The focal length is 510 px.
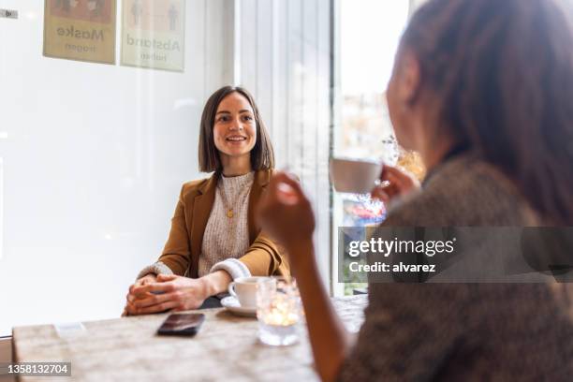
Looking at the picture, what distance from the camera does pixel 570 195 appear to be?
1.95 ft

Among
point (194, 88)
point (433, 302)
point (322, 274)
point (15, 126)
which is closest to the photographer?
point (433, 302)

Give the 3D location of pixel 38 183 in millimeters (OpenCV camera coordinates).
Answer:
(-1163, -33, 2400)

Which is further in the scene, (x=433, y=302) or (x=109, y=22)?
(x=109, y=22)

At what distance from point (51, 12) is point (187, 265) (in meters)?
1.48

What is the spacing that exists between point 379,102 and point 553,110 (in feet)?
6.62

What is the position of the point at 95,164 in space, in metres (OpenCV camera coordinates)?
(-0.95, -0.13, 2.53)

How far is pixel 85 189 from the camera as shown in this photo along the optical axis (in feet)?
8.23

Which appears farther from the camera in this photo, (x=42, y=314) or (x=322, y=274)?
(x=42, y=314)

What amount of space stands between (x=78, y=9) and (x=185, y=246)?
1435mm

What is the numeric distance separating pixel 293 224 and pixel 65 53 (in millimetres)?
2199

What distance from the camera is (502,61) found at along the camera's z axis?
1.93 ft

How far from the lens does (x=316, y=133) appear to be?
2.84 meters

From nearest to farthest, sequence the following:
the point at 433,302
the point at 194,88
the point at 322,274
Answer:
the point at 433,302, the point at 322,274, the point at 194,88

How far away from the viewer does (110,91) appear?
258 cm

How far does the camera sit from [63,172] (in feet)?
8.06

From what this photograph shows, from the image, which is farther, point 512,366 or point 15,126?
point 15,126

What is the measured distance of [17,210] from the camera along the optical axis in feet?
7.73

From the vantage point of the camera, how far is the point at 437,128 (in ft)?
2.10

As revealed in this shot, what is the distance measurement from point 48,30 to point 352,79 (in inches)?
60.7

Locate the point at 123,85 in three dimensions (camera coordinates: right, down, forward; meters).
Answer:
(-0.83, -0.54, 2.61)

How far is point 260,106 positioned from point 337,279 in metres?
1.04

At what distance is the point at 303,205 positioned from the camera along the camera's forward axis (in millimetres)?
703
